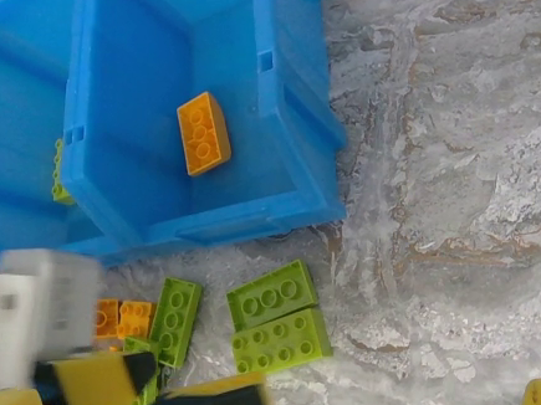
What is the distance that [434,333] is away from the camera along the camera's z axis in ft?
0.94

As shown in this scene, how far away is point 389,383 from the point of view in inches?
11.44

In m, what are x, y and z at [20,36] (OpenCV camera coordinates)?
(-0.234, -0.155, 0.460)

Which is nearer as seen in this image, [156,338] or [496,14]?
[496,14]

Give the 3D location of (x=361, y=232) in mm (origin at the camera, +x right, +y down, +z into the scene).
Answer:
(61, 21, 327)

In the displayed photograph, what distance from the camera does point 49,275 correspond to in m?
0.19

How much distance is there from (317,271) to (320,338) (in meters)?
0.05

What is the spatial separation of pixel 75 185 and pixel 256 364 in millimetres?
165

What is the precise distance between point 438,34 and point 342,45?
7.2 centimetres

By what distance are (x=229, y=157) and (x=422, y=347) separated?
0.20 m

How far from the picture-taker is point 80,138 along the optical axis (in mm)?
323

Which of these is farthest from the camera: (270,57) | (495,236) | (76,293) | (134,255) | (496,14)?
(134,255)

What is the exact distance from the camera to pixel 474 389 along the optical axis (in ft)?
0.88

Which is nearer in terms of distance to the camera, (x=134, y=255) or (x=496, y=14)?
(x=496, y=14)

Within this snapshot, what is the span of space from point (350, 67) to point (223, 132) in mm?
109

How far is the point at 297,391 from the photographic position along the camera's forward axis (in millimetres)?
318

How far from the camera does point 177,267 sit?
396mm

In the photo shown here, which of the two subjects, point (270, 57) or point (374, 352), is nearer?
point (270, 57)

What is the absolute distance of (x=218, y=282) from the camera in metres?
0.37

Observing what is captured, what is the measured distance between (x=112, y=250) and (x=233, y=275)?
0.300ft

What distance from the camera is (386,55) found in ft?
1.16

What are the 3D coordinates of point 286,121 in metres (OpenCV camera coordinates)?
(0.008, -0.042, 0.255)

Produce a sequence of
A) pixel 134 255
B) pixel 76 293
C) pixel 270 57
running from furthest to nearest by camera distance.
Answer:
1. pixel 134 255
2. pixel 270 57
3. pixel 76 293
